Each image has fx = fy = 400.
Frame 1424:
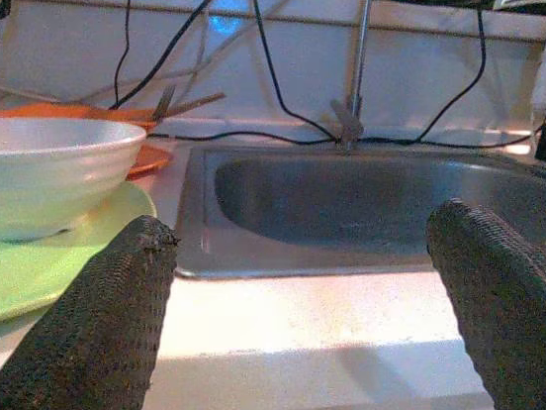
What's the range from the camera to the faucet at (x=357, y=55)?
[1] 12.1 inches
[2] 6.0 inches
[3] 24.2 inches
[3]
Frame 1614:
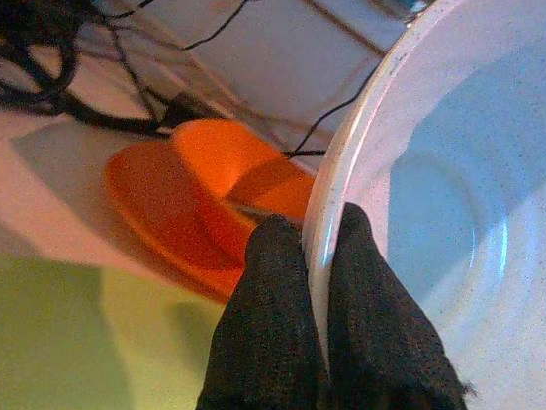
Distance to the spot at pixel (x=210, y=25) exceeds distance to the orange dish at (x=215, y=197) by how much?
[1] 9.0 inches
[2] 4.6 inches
[1]
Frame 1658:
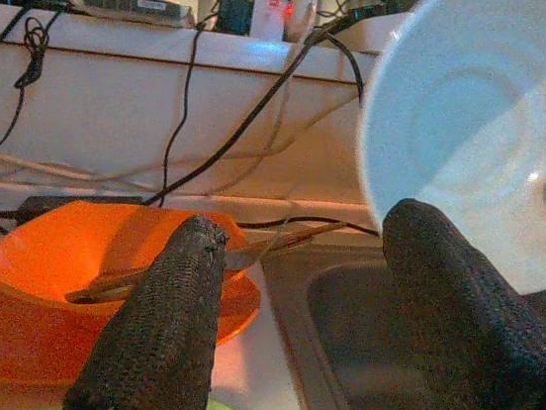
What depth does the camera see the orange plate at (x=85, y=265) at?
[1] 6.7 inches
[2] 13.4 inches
[2]
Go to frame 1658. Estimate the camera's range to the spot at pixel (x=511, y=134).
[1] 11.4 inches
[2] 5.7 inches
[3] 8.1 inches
[3]
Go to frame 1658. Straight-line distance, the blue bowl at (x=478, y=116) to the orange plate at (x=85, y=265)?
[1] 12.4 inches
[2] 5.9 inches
[1]
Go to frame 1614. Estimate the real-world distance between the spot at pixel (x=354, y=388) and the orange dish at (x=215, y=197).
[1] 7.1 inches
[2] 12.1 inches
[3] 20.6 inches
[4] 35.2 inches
[1]
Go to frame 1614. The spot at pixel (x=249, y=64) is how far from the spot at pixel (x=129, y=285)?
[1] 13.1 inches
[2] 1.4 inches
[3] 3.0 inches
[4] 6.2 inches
[1]
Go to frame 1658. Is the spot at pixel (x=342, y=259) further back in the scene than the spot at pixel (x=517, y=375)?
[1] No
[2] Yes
[2]
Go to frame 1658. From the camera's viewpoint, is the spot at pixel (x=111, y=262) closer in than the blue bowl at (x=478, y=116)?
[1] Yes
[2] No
[2]
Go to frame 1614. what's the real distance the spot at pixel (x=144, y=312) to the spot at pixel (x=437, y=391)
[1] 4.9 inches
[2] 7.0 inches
[2]
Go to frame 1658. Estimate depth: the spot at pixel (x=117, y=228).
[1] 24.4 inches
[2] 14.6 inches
[2]
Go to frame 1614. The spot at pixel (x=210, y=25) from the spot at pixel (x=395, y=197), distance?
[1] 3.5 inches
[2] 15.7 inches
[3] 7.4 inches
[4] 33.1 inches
[2]
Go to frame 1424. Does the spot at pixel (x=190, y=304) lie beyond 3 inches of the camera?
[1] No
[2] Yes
[2]
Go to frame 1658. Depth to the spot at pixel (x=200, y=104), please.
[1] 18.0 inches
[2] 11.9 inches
[1]
